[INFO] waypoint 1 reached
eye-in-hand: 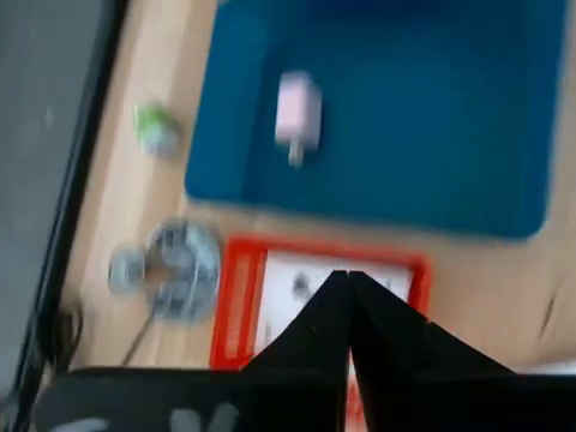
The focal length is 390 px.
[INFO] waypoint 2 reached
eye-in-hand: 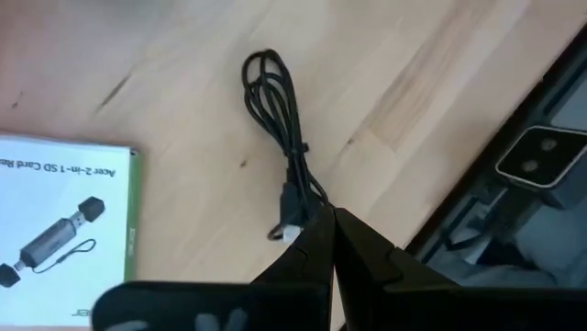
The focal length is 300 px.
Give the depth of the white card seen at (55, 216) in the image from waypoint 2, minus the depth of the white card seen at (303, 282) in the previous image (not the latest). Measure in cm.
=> -14.1
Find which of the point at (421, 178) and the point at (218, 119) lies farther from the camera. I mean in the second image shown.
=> point at (421, 178)
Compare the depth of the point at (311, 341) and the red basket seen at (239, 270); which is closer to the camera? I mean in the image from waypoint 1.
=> point at (311, 341)
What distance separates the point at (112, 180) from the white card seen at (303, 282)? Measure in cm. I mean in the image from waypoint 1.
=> 27.0
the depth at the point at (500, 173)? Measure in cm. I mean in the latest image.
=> 21.8
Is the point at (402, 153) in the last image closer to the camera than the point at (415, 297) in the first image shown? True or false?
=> True.
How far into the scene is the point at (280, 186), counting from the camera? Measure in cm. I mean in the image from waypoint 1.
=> 35.4
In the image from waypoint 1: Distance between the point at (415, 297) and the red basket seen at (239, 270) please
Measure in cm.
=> 13.4
